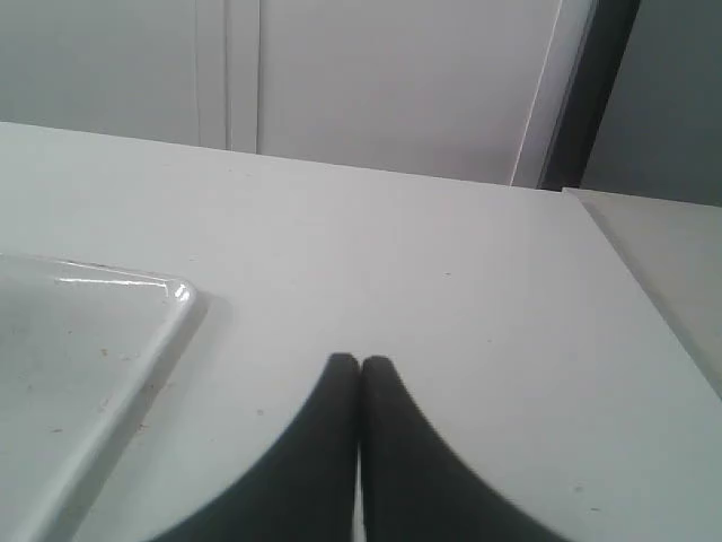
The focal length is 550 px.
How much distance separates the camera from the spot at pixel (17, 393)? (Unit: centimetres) 32.4 centimetres
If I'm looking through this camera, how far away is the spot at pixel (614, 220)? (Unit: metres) 0.624 metres
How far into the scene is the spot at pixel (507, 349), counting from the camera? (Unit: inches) 15.9 inches
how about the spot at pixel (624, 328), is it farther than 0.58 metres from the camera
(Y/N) N
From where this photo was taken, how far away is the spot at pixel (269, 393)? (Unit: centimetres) 35.2 centimetres
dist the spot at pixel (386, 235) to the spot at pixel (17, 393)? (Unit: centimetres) 33.2 centimetres
